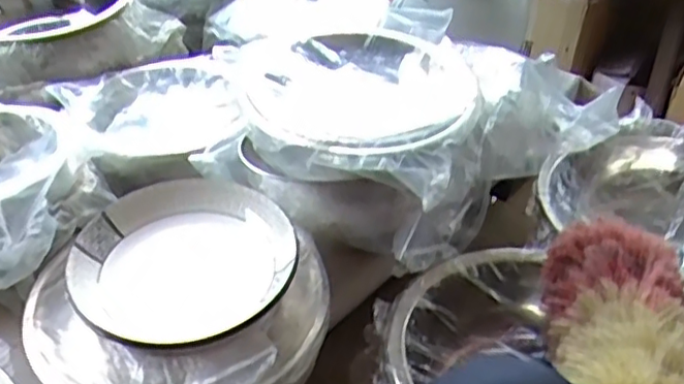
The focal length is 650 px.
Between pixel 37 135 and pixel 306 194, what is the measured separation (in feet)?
0.991

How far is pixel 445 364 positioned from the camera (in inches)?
25.33

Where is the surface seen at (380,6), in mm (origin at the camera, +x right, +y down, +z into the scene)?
(57, -273, 960)

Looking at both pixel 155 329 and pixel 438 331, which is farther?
pixel 438 331

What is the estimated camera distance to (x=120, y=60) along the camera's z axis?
0.870 metres

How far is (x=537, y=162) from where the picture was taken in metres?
0.904

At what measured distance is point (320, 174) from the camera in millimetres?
611

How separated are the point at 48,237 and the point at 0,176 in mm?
137

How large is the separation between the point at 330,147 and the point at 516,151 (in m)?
0.335

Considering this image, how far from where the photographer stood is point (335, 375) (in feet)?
2.314

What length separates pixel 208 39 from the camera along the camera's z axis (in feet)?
3.276

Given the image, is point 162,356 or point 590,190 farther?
point 590,190

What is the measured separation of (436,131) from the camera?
599 millimetres

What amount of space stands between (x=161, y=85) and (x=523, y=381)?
0.641 meters

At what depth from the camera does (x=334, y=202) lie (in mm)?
668

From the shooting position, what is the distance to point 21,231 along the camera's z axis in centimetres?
58.6

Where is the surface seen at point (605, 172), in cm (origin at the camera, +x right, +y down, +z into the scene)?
(37.4, -2.7, 92.4)

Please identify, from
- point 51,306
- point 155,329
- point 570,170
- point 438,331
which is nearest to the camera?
point 155,329

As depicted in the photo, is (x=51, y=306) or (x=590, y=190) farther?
(x=590, y=190)

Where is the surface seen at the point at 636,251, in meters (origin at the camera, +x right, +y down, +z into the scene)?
(0.307, 0.062, 0.679)

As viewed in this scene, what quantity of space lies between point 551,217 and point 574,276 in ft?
0.577

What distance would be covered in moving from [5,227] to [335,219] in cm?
30.7

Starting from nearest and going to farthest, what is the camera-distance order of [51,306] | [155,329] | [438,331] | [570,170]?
[155,329] < [51,306] < [438,331] < [570,170]
